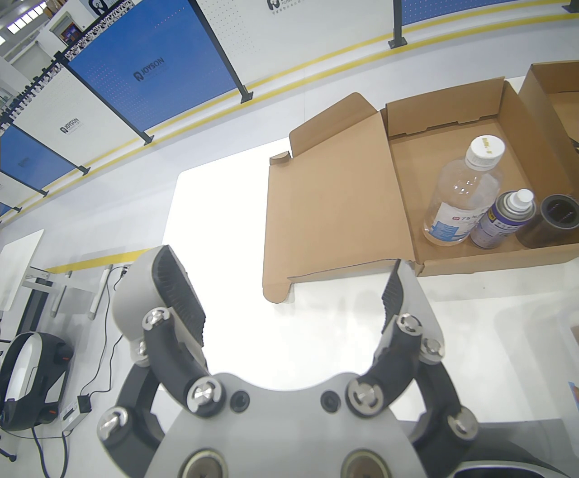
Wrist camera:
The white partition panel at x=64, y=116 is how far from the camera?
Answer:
That's 2.37 metres.
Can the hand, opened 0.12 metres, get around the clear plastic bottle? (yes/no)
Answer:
yes
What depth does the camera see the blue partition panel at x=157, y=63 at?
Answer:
Somewhere near 1.97 metres.
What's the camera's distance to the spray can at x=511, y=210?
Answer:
Approximately 0.24 metres.
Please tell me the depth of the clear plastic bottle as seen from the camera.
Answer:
0.23 metres.
